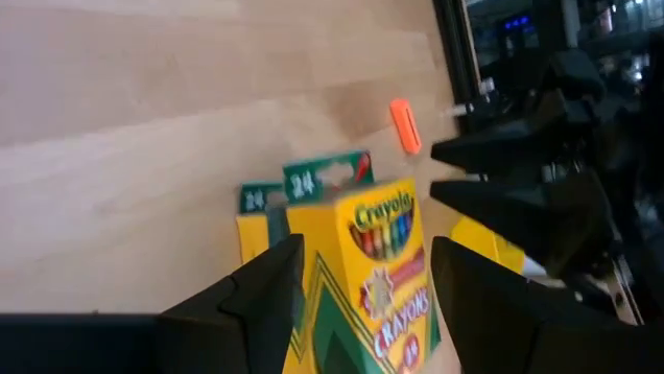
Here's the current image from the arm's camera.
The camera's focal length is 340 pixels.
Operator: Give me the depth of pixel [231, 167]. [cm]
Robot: Close to 19.2 cm.
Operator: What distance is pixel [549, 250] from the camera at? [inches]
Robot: Around 7.0 in.
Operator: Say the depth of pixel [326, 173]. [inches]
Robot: Roughly 6.4 in from the viewpoint.
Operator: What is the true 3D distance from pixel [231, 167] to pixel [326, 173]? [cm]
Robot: It comes to 6.2 cm.
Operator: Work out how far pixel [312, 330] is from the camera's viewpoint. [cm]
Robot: 15.0 cm, roughly.
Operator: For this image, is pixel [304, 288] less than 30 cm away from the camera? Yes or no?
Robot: yes
